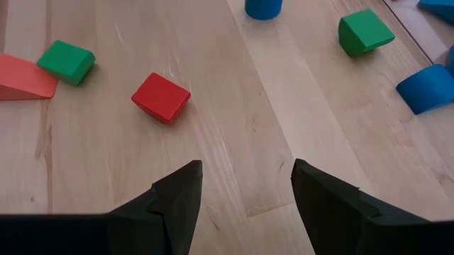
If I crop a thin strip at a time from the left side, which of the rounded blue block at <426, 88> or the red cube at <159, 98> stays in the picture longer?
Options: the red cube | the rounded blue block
the rounded blue block
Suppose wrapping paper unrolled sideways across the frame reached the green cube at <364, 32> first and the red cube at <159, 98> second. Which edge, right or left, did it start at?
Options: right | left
right
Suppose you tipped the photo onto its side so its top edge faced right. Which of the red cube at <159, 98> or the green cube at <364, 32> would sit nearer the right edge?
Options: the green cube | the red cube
the green cube
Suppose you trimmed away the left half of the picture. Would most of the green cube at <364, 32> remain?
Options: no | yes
yes
